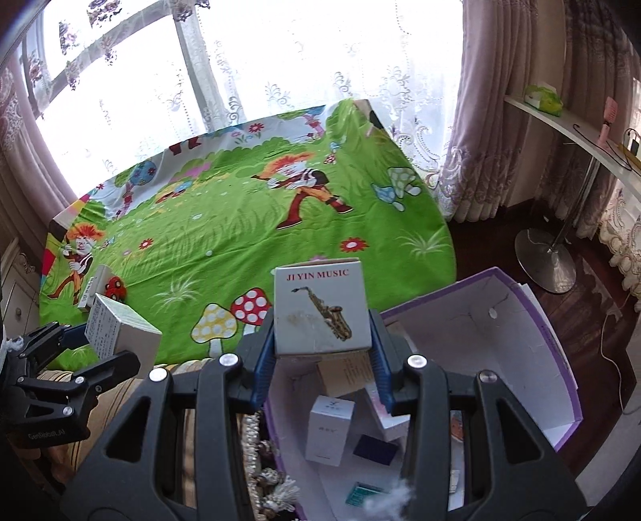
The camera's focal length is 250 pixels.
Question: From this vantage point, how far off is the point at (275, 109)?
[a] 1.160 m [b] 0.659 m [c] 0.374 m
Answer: b

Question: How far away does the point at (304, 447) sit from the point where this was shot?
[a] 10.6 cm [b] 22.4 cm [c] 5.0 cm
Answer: b

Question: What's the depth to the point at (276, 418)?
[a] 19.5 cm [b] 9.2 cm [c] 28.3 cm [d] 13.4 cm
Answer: a

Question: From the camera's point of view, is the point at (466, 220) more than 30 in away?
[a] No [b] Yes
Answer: b

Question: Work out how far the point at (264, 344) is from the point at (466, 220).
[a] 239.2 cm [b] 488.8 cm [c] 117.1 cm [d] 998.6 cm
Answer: c

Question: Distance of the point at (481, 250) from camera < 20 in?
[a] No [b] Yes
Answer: a

